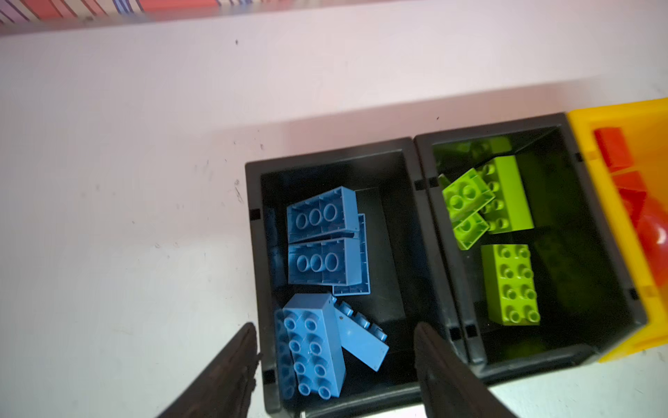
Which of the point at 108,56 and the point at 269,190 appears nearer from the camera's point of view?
the point at 269,190

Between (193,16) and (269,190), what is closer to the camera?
(269,190)

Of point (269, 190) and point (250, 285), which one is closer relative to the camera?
point (269, 190)

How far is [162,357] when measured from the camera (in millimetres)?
204

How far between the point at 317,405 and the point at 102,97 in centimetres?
35.3

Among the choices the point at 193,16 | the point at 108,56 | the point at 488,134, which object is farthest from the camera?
the point at 193,16

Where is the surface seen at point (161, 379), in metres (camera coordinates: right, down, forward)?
(-0.150, 0.140, 0.201)

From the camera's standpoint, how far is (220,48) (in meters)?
0.272

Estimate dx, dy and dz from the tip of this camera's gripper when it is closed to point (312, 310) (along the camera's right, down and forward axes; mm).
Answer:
(-16, 16, 66)

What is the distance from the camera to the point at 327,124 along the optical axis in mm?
256

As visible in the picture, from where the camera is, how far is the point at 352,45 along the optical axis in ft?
0.916

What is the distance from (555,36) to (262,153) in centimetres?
38.4

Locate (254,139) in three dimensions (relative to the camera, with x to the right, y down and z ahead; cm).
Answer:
(-8.8, -6.5, 25.0)

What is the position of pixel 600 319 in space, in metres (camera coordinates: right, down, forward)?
(0.189, 0.077, 0.167)

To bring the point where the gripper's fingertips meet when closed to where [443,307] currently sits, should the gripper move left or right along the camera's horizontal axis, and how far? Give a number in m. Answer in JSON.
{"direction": "right", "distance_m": 0.067}

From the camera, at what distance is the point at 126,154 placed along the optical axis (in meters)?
0.242

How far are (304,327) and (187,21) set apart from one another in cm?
34.6

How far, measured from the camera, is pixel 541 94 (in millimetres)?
274

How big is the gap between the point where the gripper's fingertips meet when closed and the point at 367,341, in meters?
0.103

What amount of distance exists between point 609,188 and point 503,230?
71 mm

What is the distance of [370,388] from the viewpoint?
0.169m

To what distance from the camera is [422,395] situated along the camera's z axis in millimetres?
86

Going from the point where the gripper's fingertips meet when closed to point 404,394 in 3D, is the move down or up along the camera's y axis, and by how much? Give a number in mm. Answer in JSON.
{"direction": "down", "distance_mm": 75}

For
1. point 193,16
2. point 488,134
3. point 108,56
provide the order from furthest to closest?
point 193,16 → point 108,56 → point 488,134

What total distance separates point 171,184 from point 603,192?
0.363 meters

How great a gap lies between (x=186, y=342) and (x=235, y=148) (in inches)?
6.91

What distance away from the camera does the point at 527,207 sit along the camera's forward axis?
211mm
